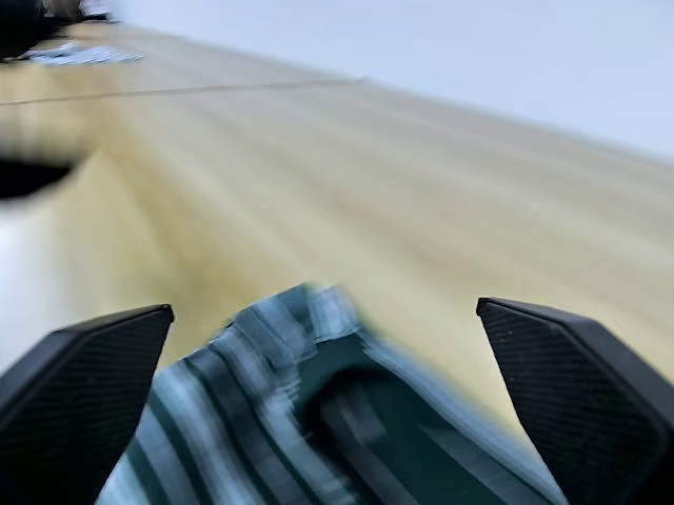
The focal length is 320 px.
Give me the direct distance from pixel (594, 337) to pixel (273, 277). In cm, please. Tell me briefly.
Roughly 19.8 centimeters.

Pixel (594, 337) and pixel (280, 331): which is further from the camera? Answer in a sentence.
The more distant is pixel (280, 331).

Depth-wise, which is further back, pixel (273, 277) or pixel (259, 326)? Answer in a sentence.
That would be pixel (273, 277).

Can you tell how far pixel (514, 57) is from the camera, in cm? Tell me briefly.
Roughly 56.1 centimeters.

